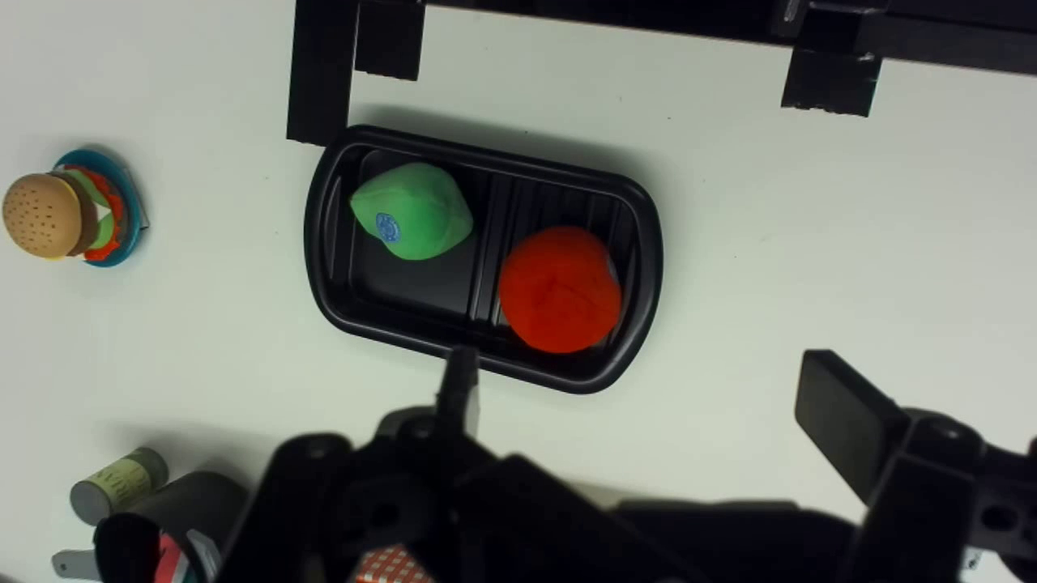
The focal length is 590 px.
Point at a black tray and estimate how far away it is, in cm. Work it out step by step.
Location: (411, 304)
Opposite edges: (305, 224), (658, 297)
Size in the image = √((658 − 305)² + (297 − 224)²) = 360 px
Actual size ≈ 25.4 cm
Distance from the camera = focal length × actual size ÷ size in the image = 590 × 25.4 ÷ 360 = 41.6 cm
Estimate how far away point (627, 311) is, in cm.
39.4
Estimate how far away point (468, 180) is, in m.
0.418
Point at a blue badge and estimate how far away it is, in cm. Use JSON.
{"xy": [386, 225], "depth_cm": 38.1}
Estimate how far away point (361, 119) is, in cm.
43.1
